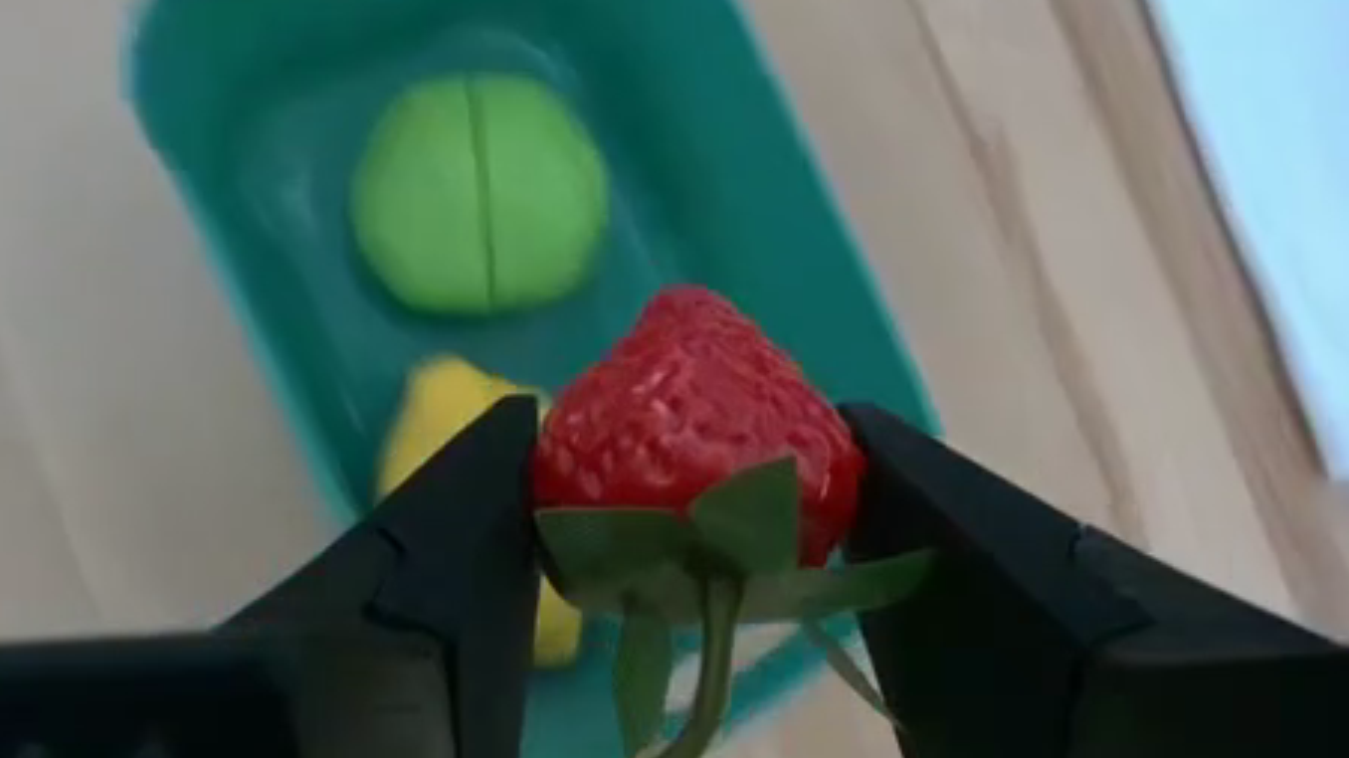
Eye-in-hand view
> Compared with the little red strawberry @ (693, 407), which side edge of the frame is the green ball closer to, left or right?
Left
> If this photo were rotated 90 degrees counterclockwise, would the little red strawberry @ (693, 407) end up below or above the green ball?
Above
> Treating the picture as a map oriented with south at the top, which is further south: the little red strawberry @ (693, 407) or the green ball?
The green ball
